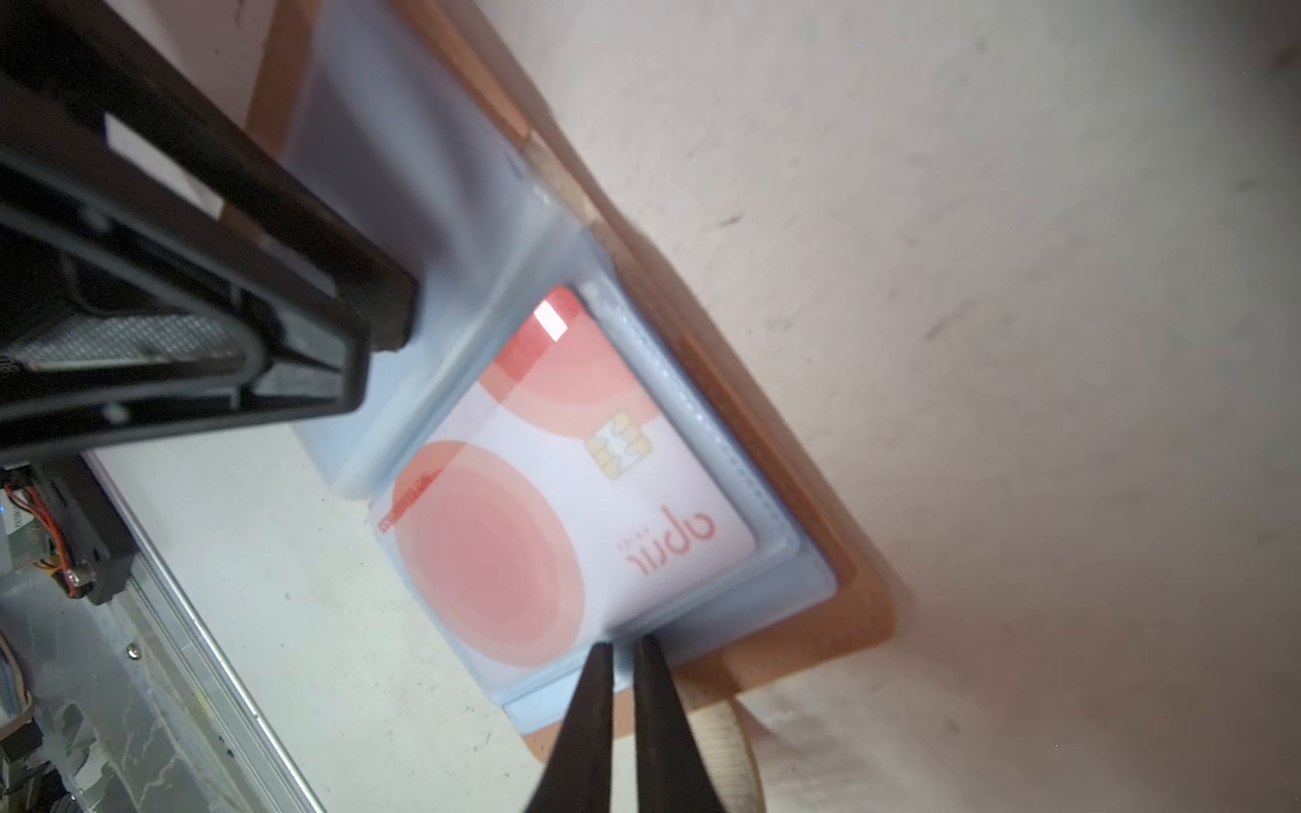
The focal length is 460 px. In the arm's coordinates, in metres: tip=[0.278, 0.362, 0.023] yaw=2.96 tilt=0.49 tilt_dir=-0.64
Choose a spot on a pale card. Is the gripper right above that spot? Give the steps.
Pale card: pixel (563, 493)
Going straight down, the gripper lands at: (638, 632)
Offset right in the picture ≈ -0.012 m
Offset up in the picture ≈ 0.034 m
Picture right, in the arm's axes = (cos(yaw), sin(yaw)) = (cos(2.96), sin(2.96)) = (-0.984, 0.181)
Picture up, in the arm's axes = (-sin(yaw), cos(yaw)) = (-0.181, -0.984)
Move = offset right × picture right + offset up × picture up = -0.012 × (-0.984, 0.181) + 0.034 × (-0.181, -0.984) = (0.006, -0.036) m
New position = tip + move = (0.278, 0.362) + (0.006, -0.036) = (0.284, 0.326) m
Length of the move = √(0.006² + (-0.036)²) = 0.036 m
Lined up (within 0.02 m)? 0.036 ≥ 0.02, so no
